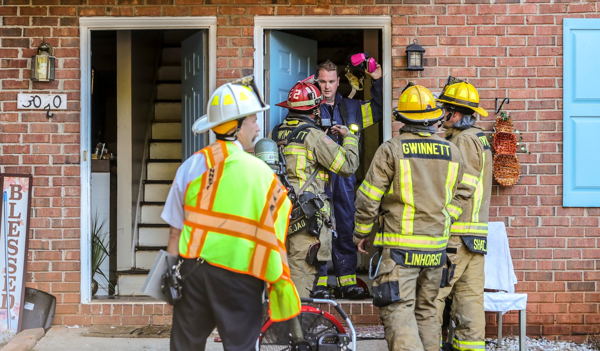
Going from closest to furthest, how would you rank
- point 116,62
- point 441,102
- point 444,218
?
point 444,218, point 441,102, point 116,62

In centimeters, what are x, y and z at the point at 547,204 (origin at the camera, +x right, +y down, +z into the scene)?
(227, 27, 1049)

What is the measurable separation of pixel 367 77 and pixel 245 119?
9146 millimetres

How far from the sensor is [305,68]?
12.8 m

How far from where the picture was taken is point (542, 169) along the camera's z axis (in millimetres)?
10492

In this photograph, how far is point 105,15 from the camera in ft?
34.8

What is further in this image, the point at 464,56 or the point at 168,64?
the point at 168,64

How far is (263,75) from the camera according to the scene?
10969 millimetres

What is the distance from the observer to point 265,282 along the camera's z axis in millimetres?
9172

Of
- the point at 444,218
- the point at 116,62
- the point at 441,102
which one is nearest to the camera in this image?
the point at 444,218

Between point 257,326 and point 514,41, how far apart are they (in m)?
5.79

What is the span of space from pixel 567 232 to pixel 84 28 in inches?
191

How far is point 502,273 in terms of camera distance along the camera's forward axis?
9.99 metres

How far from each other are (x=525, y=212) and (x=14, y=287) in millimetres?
4681

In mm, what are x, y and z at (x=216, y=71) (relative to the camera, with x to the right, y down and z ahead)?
(-783, -969, 10695)

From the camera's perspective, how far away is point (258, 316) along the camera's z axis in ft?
18.0

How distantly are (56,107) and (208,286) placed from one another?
5.73 meters

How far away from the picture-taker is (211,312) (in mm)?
5445

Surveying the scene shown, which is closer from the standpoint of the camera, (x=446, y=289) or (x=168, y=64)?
(x=446, y=289)

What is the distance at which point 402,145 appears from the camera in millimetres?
7664

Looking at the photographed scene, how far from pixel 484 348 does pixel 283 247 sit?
3.62m

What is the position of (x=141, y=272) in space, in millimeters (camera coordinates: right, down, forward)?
(-1767, 1079, 12727)

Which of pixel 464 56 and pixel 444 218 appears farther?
pixel 464 56
